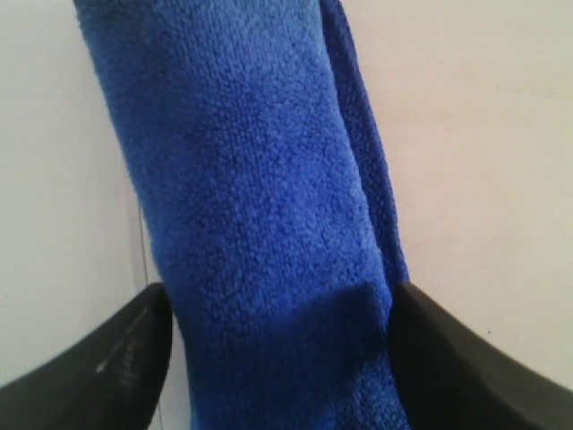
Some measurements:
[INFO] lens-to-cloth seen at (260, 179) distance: 10.6 cm
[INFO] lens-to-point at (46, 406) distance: 6.4 cm
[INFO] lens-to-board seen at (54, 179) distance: 14.3 cm
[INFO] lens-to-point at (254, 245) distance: 10.4 cm
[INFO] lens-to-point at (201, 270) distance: 10.1 cm
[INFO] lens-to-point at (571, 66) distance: 16.2 cm
